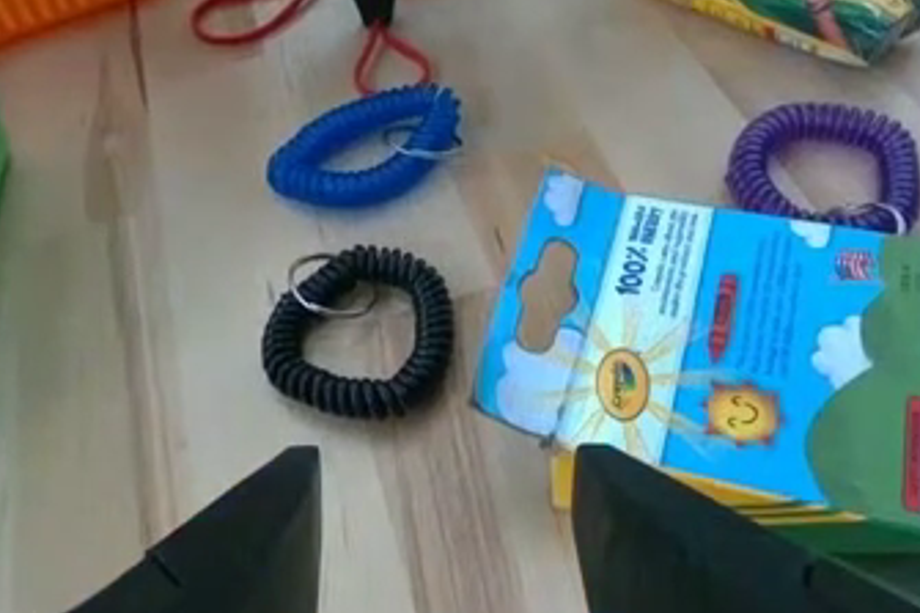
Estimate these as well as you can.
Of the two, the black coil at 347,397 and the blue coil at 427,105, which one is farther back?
The blue coil is further away.

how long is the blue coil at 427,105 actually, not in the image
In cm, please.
Around 6.0 cm long.

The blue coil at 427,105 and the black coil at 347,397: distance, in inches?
I get 4.1 in.

